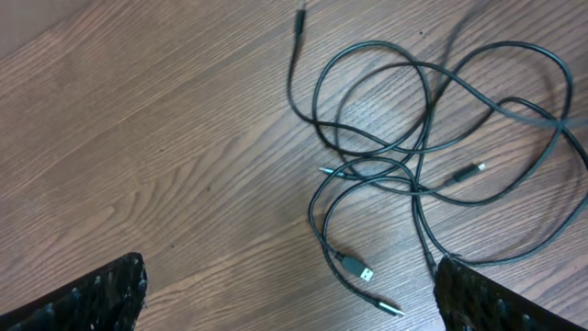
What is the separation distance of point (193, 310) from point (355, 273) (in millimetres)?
199

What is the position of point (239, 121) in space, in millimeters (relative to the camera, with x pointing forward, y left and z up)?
(358, 66, 53)

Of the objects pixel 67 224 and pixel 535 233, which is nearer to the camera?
pixel 535 233

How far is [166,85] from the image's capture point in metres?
0.37

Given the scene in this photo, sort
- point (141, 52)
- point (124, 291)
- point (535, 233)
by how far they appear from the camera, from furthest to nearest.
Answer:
1. point (141, 52)
2. point (535, 233)
3. point (124, 291)

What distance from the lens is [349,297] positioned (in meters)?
0.33

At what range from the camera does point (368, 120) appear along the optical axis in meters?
0.34

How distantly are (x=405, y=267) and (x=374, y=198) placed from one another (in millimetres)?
82

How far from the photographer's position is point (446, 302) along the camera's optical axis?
0.09 m

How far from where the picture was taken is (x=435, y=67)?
32.8cm

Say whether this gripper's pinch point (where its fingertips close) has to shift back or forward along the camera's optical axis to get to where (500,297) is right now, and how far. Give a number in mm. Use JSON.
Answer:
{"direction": "back", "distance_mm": 26}

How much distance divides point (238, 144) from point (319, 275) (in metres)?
0.18

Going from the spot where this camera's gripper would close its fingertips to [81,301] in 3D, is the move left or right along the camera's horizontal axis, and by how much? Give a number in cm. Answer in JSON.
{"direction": "left", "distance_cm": 4.7}

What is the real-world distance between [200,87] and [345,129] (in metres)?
0.18

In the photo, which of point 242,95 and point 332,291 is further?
point 242,95

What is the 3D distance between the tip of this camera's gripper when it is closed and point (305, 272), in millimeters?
261

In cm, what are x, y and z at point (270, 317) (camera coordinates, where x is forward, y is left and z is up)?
(34.4, 2.8, -17.6)

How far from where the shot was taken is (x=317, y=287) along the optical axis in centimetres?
33.8

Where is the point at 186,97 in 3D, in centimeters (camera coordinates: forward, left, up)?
(36.8, 13.4, 8.4)

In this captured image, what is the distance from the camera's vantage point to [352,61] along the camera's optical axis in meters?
0.34

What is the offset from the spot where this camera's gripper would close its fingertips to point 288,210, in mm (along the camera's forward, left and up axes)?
(251, 7, -17)

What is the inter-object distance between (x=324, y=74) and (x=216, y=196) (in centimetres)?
19.2

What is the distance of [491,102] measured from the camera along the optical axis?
31.8cm

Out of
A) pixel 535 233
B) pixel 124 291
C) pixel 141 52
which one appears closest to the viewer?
pixel 124 291

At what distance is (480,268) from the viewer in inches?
12.41

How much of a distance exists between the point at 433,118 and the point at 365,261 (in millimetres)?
175
